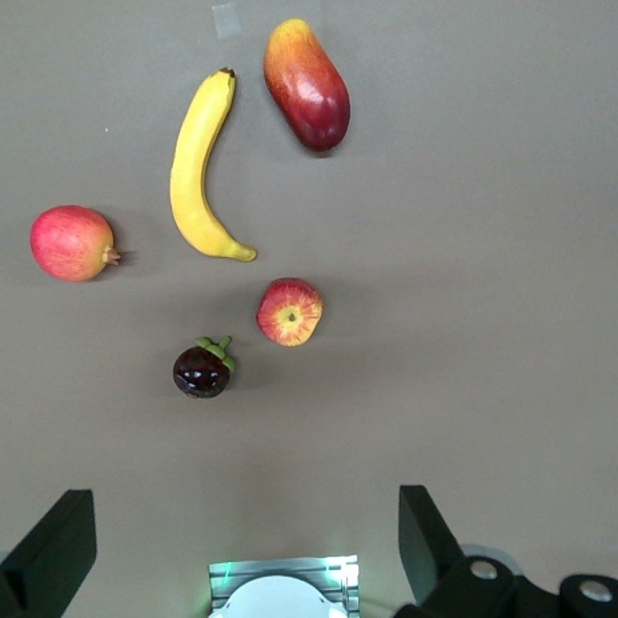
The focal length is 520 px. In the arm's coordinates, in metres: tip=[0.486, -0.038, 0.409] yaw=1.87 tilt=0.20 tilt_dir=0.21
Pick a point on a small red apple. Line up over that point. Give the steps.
Small red apple: pixel (292, 304)
Going straight down, the gripper lands at: (278, 254)
Offset right in the image: about 0.014 m
Offset up in the image: about -0.040 m
Image right, in the arm's axes = (cos(yaw), sin(yaw)) = (cos(1.87), sin(1.87)) = (-0.295, 0.956)
Image up, in the arm's axes = (-sin(yaw), cos(yaw)) = (-0.956, -0.295)
Move = offset right * image right + offset up * image up = 0.014 * (-0.295, 0.956) + (-0.040) * (-0.956, -0.295) = (0.034, 0.025) m
Target = tip + move = (0.486, -0.038) + (0.034, 0.025) = (0.520, -0.013) m
Length of the move = sqrt(0.034^2 + 0.025^2) = 0.042 m
Lined up before moving (within 0.02 m)? 0.042 >= 0.02, so no
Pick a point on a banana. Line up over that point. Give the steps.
Banana: pixel (203, 231)
Going straight down, the gripper lands at: (278, 254)
Offset right in the image: about -0.076 m
Offset up in the image: about 0.031 m
Image right, in the arm's axes = (cos(yaw), sin(yaw)) = (cos(1.87), sin(1.87)) = (-0.295, 0.956)
Image up, in the arm's axes = (-sin(yaw), cos(yaw)) = (-0.956, -0.295)
Move = offset right * image right + offset up * image up = -0.076 * (-0.295, 0.956) + 0.031 * (-0.956, -0.295) = (-0.007, -0.082) m
Target = tip + move = (0.486, -0.038) + (-0.007, -0.082) = (0.479, -0.120) m
Length of the move = sqrt((-0.007)^2 + (-0.082)^2) = 0.082 m
Lined up before moving (within 0.02 m)? 0.082 >= 0.02, so no
